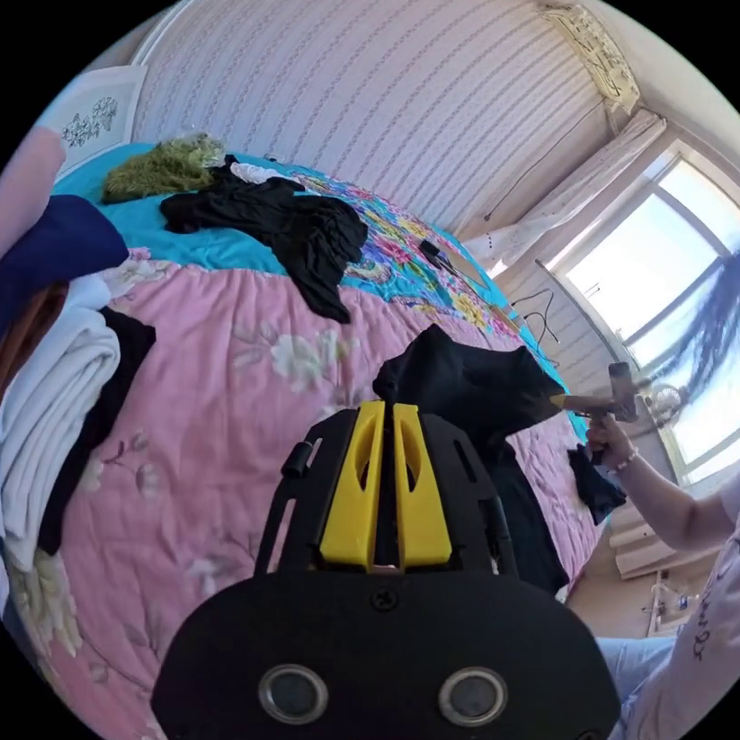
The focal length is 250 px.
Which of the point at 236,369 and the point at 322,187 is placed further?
the point at 322,187

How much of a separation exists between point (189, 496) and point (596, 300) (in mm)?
2449

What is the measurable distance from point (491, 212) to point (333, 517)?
2266 millimetres

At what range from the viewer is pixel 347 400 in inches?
15.54

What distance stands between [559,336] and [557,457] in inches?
54.67

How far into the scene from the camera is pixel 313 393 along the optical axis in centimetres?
36.6

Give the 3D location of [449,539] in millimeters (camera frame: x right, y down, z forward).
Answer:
(21, 46, 56)

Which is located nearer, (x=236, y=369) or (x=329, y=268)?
(x=236, y=369)

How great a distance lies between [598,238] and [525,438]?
205.4 centimetres

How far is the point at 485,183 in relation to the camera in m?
1.46

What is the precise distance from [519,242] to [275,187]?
179.4 centimetres

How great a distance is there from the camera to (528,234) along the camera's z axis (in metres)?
1.59

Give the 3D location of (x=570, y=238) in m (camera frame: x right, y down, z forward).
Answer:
(1.526, -1.099, 1.463)

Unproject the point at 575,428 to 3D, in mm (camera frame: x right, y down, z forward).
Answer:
(910, 236, 867)

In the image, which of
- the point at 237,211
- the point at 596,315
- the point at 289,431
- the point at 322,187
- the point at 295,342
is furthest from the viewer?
the point at 596,315

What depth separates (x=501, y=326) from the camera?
1.06m

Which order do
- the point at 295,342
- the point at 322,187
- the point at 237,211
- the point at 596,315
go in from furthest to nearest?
the point at 596,315 > the point at 322,187 > the point at 237,211 > the point at 295,342

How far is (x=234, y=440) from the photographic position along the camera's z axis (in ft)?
0.88

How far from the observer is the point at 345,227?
0.71 meters

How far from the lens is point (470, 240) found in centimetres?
166.3

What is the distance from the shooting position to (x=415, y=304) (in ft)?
2.39

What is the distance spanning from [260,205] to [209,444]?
644 mm
